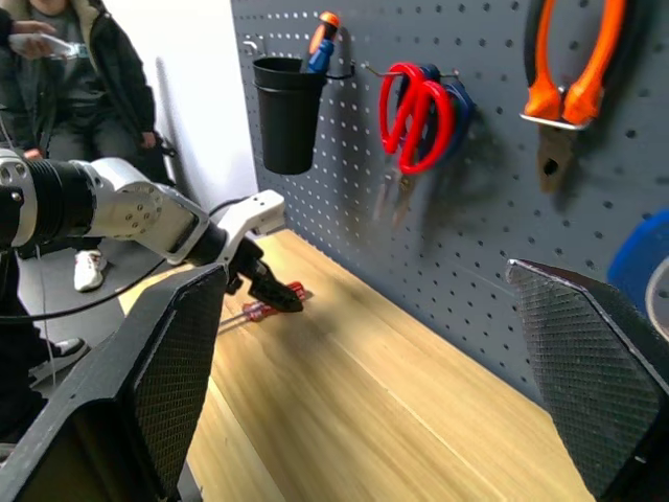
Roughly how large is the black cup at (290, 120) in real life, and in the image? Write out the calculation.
Physical size ≈ 13.3 cm
Endpoints: (290, 59), (290, 174)
Apparent size = 174 − 59 = 115 px
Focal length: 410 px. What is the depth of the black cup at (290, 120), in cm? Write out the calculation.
Depth = focal length × physical size ÷ apparent size = 410 × 13.3 ÷ 115 = 47.4 cm
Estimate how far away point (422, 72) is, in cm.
33.1
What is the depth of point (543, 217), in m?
0.332
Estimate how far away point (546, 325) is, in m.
0.087
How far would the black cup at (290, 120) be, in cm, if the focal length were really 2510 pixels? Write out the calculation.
Depth = focal length × physical size ÷ apparent size = 2510 × 13.3 ÷ 115 = 290.3 cm
